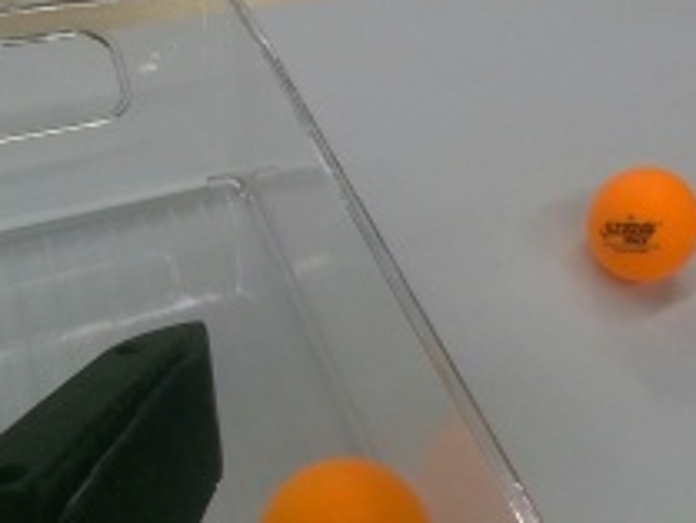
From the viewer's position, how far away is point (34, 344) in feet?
0.770

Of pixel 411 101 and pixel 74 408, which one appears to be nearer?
pixel 74 408

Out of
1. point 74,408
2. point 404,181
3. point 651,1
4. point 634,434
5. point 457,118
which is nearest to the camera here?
point 74,408

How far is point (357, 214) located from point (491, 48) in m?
0.216

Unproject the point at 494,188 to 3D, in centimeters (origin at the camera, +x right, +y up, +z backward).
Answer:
(5.9, 2.9, -28.6)

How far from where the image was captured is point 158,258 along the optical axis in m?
0.258

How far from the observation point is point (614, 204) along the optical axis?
9.24 inches

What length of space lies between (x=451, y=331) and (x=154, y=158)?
12.2 cm

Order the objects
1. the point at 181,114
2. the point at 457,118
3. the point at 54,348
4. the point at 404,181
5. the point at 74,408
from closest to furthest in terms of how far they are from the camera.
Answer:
the point at 74,408 < the point at 54,348 < the point at 181,114 < the point at 404,181 < the point at 457,118

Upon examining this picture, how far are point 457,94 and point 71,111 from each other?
6.25 inches

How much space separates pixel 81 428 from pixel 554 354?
187 millimetres

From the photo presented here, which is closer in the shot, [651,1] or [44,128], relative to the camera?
[44,128]

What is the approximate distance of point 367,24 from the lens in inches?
14.06

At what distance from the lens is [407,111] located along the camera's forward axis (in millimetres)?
315

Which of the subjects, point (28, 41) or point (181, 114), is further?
point (181, 114)

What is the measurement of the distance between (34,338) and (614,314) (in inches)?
7.44

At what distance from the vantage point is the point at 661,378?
227 millimetres

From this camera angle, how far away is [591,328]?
0.241m

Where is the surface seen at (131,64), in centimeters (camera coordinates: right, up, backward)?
(-6.5, 6.0, -23.8)

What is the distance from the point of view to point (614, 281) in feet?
0.836

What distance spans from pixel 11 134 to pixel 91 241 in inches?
1.60

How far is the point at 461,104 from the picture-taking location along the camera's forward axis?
0.320 meters

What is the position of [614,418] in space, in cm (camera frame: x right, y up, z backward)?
(8.5, -5.0, -21.8)
